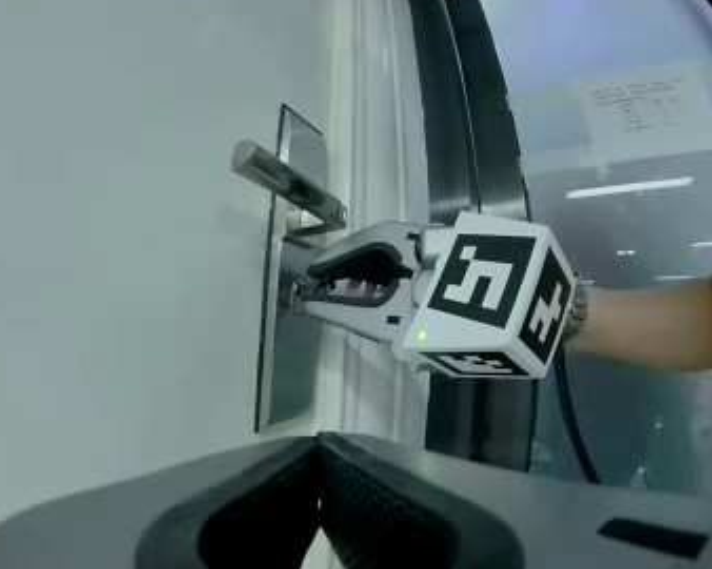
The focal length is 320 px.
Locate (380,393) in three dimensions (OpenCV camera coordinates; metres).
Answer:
(0.030, 0.129, 0.370)

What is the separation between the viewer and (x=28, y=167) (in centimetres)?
11.7

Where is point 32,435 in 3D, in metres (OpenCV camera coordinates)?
(-0.174, 0.085, 0.112)

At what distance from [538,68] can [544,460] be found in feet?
2.98

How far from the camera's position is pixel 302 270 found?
313mm

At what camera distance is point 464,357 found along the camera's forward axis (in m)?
0.17

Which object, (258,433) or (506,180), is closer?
(258,433)

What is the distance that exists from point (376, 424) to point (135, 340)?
11.05 inches

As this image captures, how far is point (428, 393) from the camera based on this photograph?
0.58 metres

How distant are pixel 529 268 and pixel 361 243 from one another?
5.84 inches

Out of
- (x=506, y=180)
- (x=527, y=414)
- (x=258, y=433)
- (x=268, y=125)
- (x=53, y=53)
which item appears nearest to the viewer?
(x=53, y=53)

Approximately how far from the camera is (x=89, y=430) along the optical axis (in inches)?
5.55

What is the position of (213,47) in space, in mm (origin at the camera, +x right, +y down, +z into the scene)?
(-124, -219, 231)

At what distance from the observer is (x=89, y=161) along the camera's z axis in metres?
0.15

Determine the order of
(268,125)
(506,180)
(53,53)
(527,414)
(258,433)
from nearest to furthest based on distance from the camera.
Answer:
(53,53), (258,433), (268,125), (527,414), (506,180)

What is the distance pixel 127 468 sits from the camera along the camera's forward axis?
0.16m

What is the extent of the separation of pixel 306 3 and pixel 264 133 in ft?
0.86

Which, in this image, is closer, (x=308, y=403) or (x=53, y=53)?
(x=53, y=53)

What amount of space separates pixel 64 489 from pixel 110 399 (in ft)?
0.21

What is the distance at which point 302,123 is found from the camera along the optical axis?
1.085 feet

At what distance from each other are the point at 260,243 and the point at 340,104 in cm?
24.2

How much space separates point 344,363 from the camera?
0.34 meters

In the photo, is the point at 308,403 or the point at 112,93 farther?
the point at 308,403
